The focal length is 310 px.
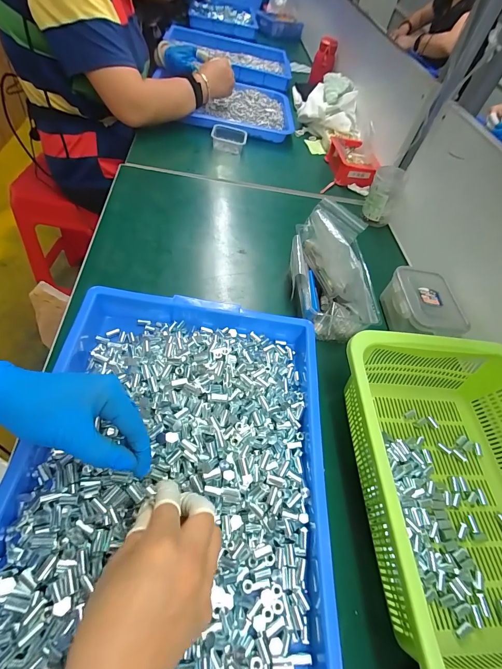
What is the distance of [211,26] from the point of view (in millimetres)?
1249

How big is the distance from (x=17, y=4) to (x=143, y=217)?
0.52 metres

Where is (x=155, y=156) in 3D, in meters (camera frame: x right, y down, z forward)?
(-0.216, -0.402, 0.705)

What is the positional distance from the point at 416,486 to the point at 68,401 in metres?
0.36

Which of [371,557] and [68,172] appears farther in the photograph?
[68,172]

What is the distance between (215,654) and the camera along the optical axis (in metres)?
0.24

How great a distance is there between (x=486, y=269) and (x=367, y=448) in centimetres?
42.7

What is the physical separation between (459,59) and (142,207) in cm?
61.3

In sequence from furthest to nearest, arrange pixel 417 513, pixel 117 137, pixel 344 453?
pixel 117 137, pixel 344 453, pixel 417 513

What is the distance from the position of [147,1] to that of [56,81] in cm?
90.9

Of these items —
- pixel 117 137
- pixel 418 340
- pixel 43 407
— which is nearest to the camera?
pixel 43 407

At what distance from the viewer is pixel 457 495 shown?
362 millimetres

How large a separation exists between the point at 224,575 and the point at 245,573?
0.02 meters

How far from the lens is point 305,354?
426 millimetres

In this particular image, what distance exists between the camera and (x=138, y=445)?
24.6 centimetres

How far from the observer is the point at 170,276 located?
489 millimetres

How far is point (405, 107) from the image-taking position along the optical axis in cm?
82.6

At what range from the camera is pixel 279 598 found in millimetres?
270

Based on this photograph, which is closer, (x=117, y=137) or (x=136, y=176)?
(x=136, y=176)

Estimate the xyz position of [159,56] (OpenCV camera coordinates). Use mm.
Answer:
(-255, -774, 866)

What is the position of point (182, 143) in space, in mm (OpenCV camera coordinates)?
(-160, -448, 730)

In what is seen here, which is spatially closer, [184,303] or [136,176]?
[184,303]

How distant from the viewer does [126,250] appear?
1.612ft
